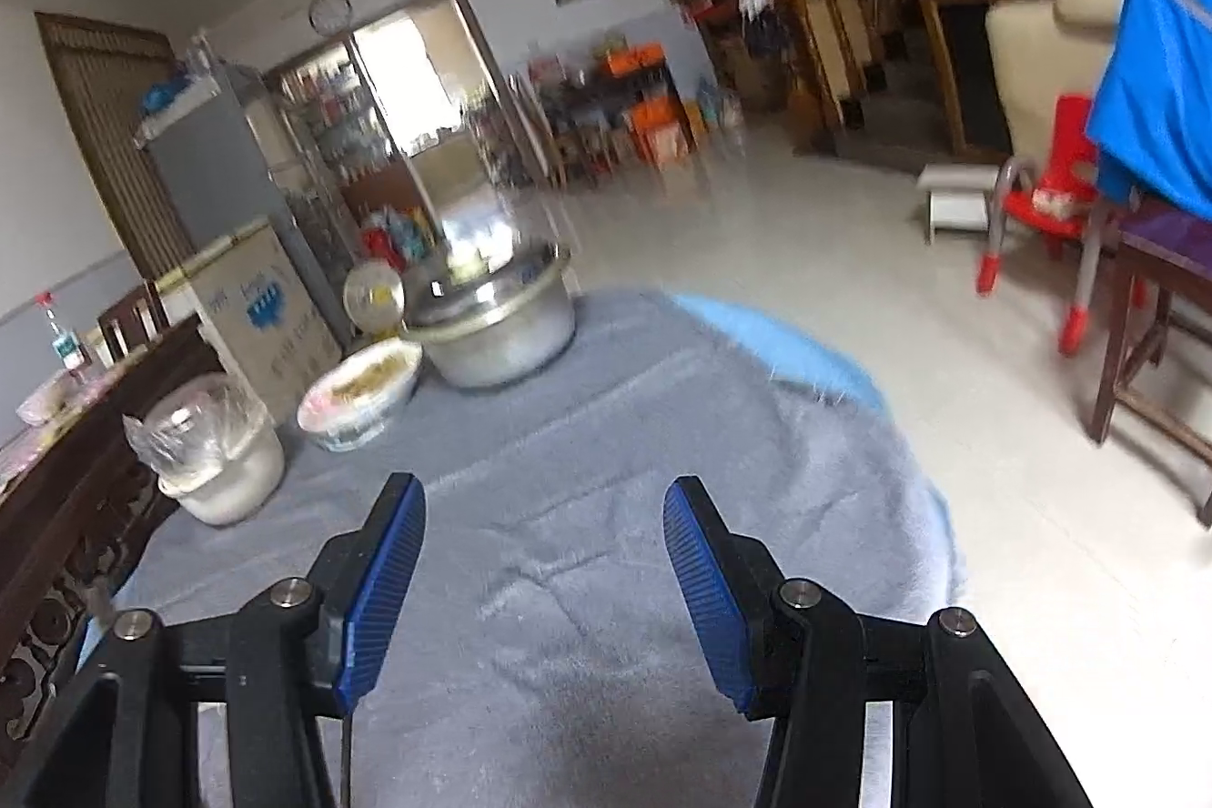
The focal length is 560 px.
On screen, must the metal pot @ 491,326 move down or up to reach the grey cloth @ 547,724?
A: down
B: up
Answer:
A
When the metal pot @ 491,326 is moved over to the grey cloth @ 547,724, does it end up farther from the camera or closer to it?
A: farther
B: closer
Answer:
B
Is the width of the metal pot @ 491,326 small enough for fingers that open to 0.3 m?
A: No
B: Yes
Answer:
B
